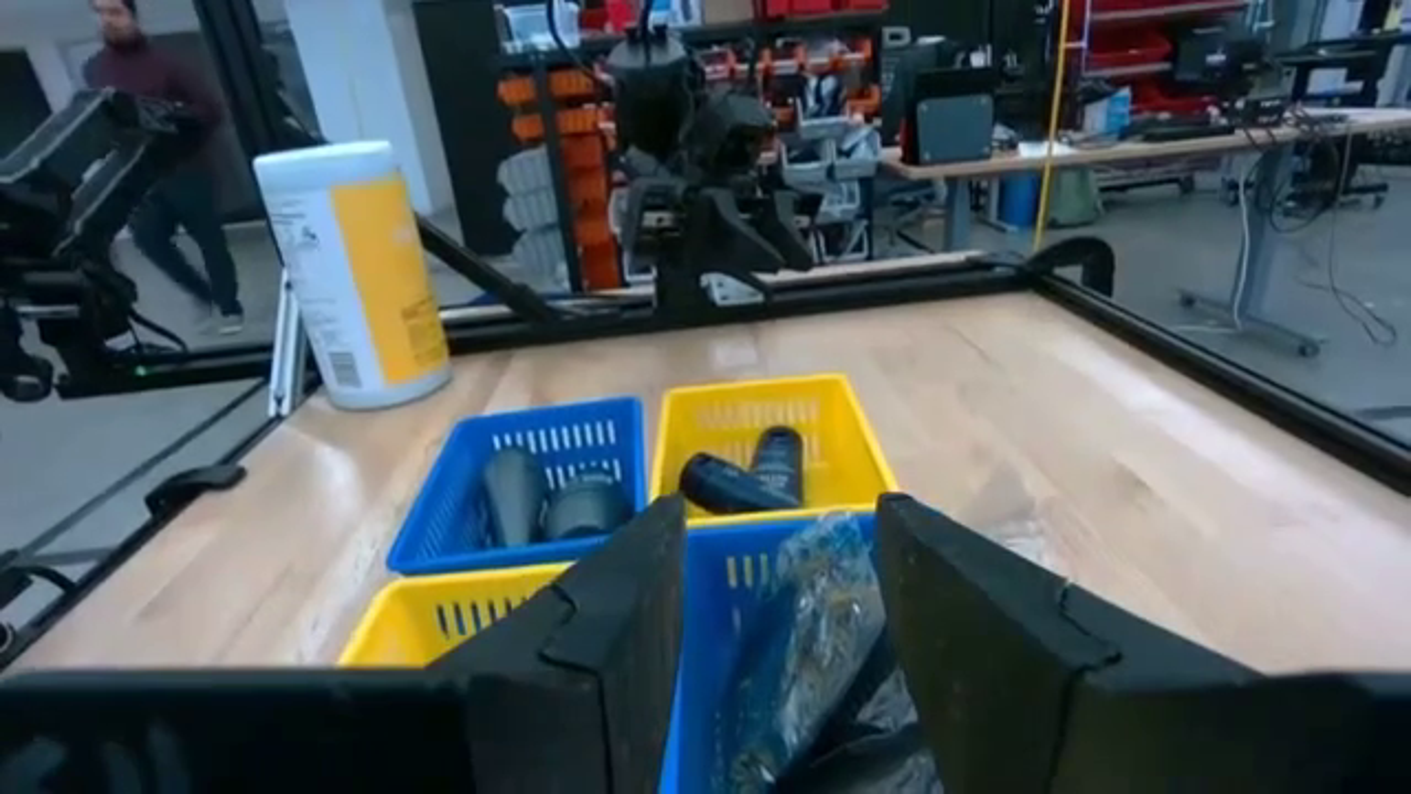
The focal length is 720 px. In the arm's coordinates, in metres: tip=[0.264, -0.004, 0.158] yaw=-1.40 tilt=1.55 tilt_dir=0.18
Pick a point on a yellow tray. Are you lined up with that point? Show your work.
Yellow tray: pixel (717, 417)
Going straight down, the gripper lands: below the image
Offset right in the image ~ -0.020 m
Offset up in the image ~ 0.315 m
Image right, in the arm's axes = (cos(yaw), sin(yaw)) = (cos(-1.40), sin(-1.40)) = (0.170, -0.985)
Image up, in the arm's axes = (-sin(yaw), cos(yaw)) = (0.985, 0.170)
Move = offset right * image right + offset up * image up = -0.020 * (0.170, -0.985) + 0.315 * (0.985, 0.170) = (0.307, 0.073) m
Target = tip + move = (0.264, -0.004) + (0.307, 0.073) = (0.571, 0.069) m
Distance to move = sqrt(0.307**2 + 0.073**2) = 0.316 m
Lined up (within 0.02 m)? 0.316 >= 0.02, so no
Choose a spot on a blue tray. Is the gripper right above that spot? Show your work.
Blue tray: pixel (585, 437)
Going straight down, the gripper lands: below the image
Offset right in the image ~ -0.102 m
Offset up in the image ~ 0.306 m
Image right, in the arm's axes = (cos(yaw), sin(yaw)) = (cos(-1.40), sin(-1.40)) = (0.170, -0.985)
Image up, in the arm's axes = (-sin(yaw), cos(yaw)) = (0.985, 0.170)
Move = offset right * image right + offset up * image up = -0.102 * (0.170, -0.985) + 0.306 * (0.985, 0.170) = (0.284, 0.152) m
Target = tip + move = (0.264, -0.004) + (0.284, 0.152) = (0.548, 0.148) m
Distance to move = sqrt(0.284**2 + 0.152**2) = 0.322 m
Lined up (within 0.02 m)? 0.322 >= 0.02, so no
